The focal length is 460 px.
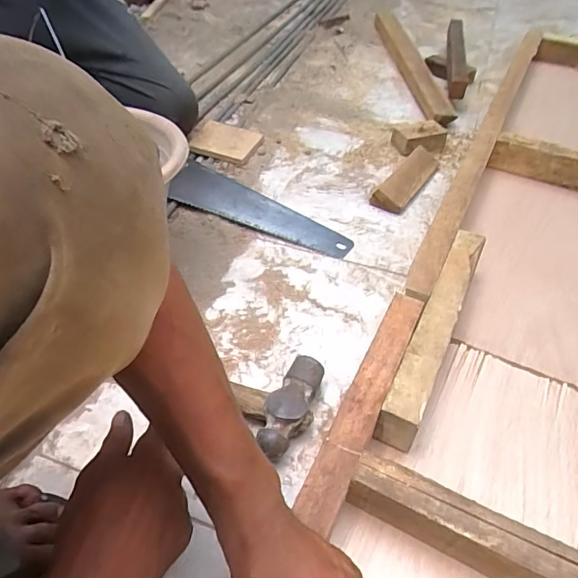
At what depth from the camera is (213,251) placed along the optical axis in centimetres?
70.2

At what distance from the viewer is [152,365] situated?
10.44 inches

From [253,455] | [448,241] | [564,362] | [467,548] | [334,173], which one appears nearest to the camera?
[253,455]

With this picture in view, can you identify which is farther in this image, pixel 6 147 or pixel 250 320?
pixel 250 320

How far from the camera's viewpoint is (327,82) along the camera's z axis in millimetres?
1205

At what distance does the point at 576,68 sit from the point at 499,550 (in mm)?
1261

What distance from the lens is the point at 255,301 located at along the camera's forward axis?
0.628 metres

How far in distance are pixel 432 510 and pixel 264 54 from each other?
51.97 inches

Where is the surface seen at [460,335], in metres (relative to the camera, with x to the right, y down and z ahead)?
(0.208, 0.056, 0.553)

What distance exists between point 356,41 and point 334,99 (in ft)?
1.718

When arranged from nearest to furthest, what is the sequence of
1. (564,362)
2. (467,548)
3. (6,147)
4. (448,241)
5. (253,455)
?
1. (6,147)
2. (253,455)
3. (467,548)
4. (564,362)
5. (448,241)

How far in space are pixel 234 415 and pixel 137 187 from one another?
18.2 cm

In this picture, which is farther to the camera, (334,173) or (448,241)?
(334,173)

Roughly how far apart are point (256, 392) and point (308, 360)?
0.069 meters

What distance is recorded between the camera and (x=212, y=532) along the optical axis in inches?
16.67

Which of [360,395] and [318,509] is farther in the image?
[360,395]

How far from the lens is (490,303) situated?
585 millimetres

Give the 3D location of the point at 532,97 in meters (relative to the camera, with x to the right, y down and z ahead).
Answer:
(0.603, -0.475, 1.130)

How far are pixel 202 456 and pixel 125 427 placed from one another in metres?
0.147

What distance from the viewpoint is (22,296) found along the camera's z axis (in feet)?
0.407

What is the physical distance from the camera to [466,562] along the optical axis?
1.246 ft

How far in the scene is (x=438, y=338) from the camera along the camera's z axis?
48.8 cm

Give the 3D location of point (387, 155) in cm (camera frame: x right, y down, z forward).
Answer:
(19.6, -26.7, 91.3)
